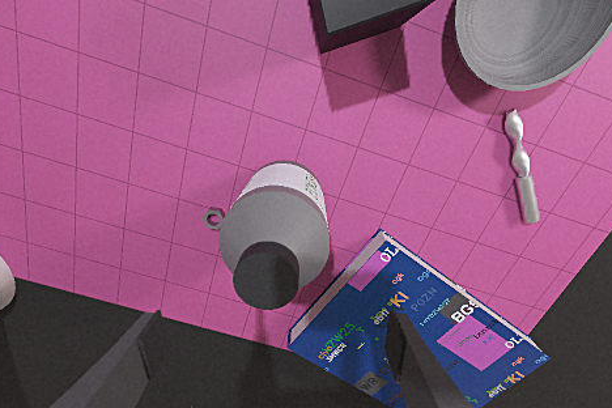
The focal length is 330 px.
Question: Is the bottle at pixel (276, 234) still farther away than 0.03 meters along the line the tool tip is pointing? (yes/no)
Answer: yes

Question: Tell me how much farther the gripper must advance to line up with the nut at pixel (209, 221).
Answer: I'd say 16.1 centimeters.

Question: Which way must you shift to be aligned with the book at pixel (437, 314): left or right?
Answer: The answer is right.

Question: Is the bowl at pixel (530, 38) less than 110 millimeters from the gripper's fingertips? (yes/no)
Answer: no

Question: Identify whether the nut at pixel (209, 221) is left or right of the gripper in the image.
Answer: Left, that's it.

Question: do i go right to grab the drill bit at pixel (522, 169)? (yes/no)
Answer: yes

